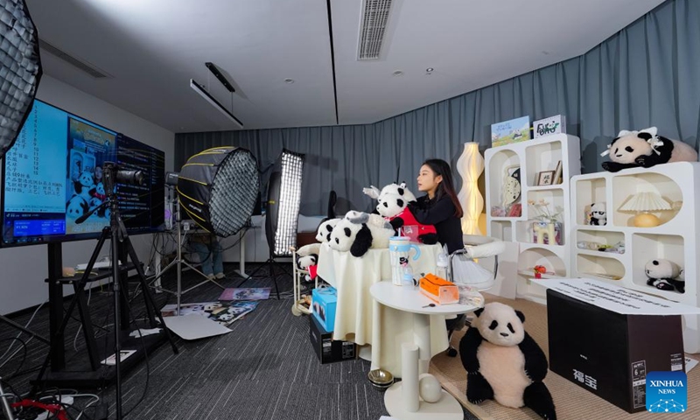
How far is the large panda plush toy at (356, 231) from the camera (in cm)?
160.5
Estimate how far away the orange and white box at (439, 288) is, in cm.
109.9
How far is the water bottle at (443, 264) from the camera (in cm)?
133.7
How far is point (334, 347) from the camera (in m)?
1.656
